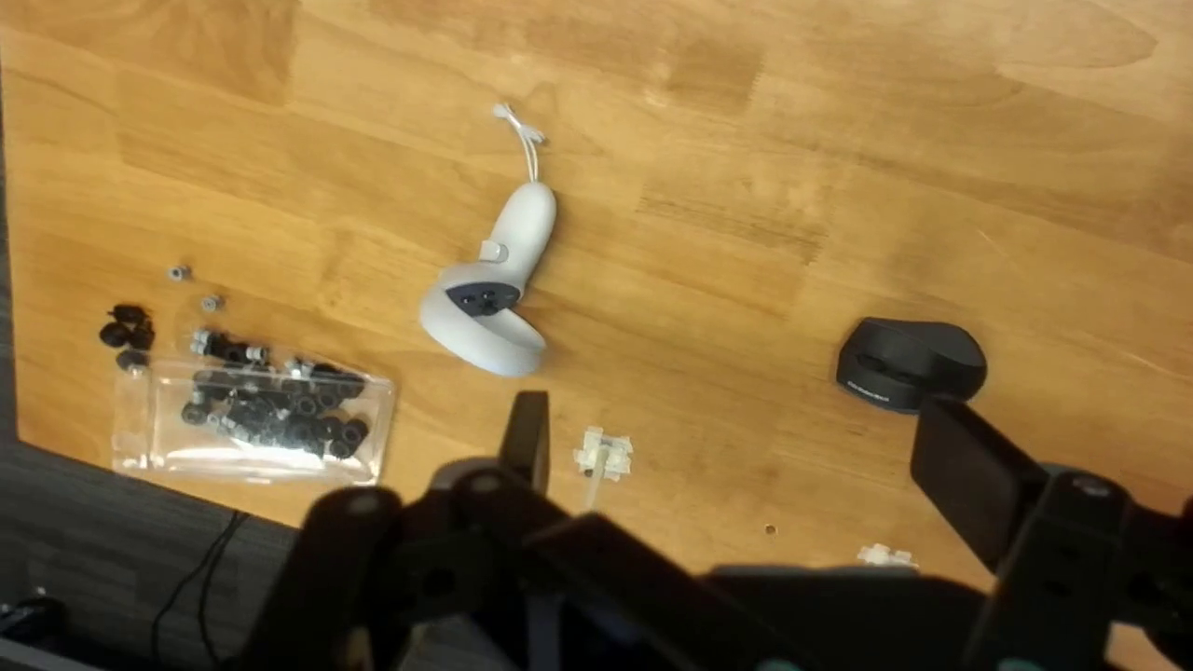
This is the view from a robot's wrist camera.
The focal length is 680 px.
Q1. Set the gripper width for the black computer mouse: how wide is it? I need it in millimetres. Tell me briefly.
A1. Something like 65 mm.

Q2. What's the camera depth reading for the black computer mouse? I need it in millimetres. Tell me briefly.
A2. Approximately 475 mm.

